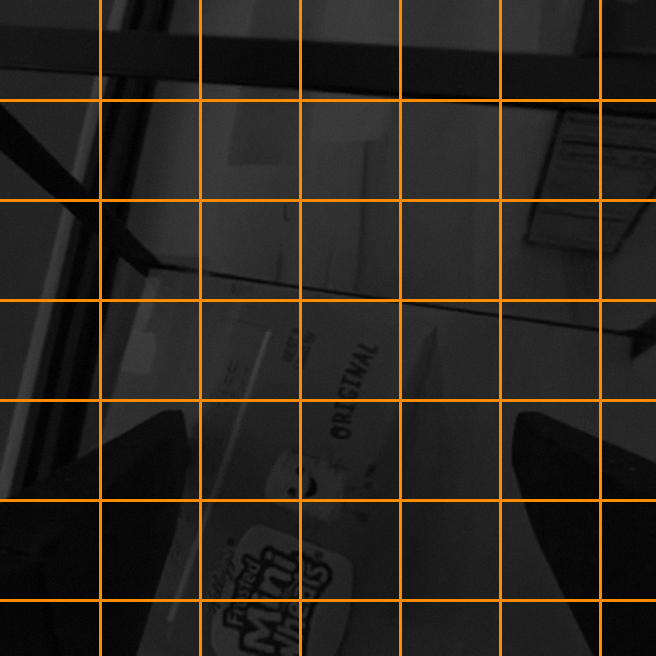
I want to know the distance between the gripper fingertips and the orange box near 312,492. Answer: 0.02 meters
